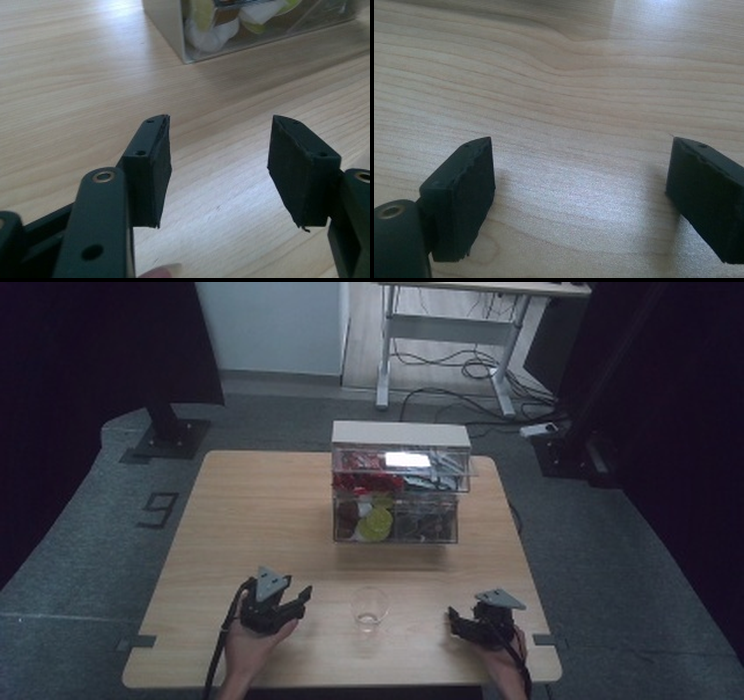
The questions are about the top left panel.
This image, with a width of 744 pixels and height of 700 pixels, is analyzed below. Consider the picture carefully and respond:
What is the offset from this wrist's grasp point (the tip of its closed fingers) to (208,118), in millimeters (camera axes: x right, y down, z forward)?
(7, -13, 109)

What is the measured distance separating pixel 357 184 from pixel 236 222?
0.108 meters

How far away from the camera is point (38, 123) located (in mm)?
213

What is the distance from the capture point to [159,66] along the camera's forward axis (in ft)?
0.841

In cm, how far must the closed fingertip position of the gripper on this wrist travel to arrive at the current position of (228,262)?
9.0

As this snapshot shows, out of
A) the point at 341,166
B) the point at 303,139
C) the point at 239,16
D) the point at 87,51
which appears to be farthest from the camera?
the point at 87,51

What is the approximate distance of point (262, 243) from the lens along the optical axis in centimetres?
15.4

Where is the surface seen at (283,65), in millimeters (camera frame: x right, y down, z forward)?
(106, -79, 261)

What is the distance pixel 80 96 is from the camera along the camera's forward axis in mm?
231

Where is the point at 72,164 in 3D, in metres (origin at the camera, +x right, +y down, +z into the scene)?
(-0.082, 0.019, 0.189)

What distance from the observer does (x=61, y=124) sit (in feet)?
0.695

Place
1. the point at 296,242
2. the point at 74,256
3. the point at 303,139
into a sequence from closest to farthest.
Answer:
the point at 74,256 < the point at 303,139 < the point at 296,242

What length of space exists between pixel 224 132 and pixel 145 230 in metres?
0.097

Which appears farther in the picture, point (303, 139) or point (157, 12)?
point (157, 12)

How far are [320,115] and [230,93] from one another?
85 millimetres

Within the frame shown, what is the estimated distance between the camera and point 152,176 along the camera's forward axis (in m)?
0.079

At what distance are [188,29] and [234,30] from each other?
42 millimetres

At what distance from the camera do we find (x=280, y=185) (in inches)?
3.73

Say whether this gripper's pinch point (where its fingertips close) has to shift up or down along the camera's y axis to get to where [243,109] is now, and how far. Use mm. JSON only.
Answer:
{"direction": "up", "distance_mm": 22}

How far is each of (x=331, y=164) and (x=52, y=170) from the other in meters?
0.180

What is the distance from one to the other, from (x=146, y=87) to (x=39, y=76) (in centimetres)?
10.1

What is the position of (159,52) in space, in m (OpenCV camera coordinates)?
(-0.026, -0.092, 0.270)

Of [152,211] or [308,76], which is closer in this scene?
[152,211]

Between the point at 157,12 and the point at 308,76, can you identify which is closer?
the point at 308,76

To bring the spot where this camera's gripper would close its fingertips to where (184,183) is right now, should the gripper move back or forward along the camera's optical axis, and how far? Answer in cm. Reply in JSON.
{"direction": "forward", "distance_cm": 7.3}

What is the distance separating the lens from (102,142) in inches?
7.91

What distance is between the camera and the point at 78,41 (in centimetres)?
28.1
